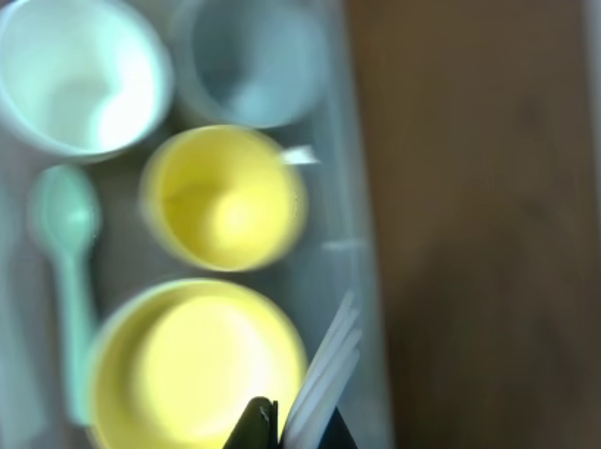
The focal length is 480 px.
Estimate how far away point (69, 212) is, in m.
0.298
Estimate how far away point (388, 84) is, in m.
0.378
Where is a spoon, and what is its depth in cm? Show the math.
Pixel: (63, 204)
Opposite edges: (65, 166), (65, 401)
Size in the image = 401 − 166 = 235 px
Actual size ≈ 14.7 cm
Distance = focal length × actual size / size in the image = 480 × 14.7 / 235 = 30.0 cm
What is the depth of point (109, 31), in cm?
22.4
